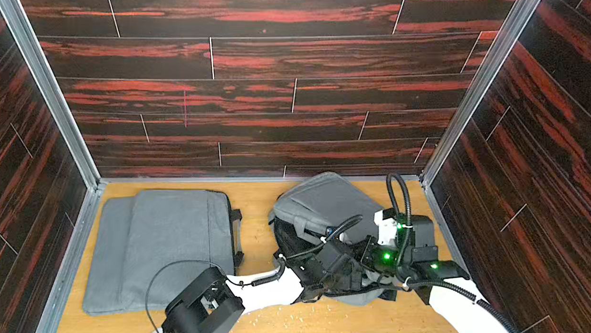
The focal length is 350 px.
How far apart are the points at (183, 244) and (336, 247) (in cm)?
43.9
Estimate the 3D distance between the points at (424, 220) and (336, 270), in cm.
19.9
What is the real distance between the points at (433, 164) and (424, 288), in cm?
72.2
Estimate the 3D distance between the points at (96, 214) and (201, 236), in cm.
38.1
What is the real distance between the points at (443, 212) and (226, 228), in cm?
74.6
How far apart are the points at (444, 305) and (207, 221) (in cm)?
64.8
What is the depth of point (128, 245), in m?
0.96
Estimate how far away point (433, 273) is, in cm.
59.2
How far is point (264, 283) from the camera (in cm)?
60.4
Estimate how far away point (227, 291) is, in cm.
56.8
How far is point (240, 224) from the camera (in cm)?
106.8
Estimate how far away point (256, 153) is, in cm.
116.0
